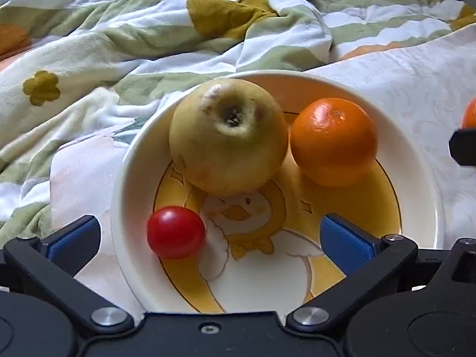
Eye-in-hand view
Scanning the photo from the right edge inward, does the orange located at <333, 135> show up earlier than the small red tomato located at <175, 230>?
A) yes
B) no
A)

If a hook dragged the cream round bowl located at <146, 159> horizontally until it reached the nearer side edge of the picture, would it move left or right?
A) right
B) left
B)

Which edge should a side-to-side scan start from, left or right, if the orange located at <333, 135> is meant to come ahead of the small red tomato located at <175, 230>?
A) left
B) right
B)

Suppose the picture is rotated 270 degrees counterclockwise. Is the cream round bowl located at <146, 159> then in the bottom or top half?
A) top
B) bottom
A)

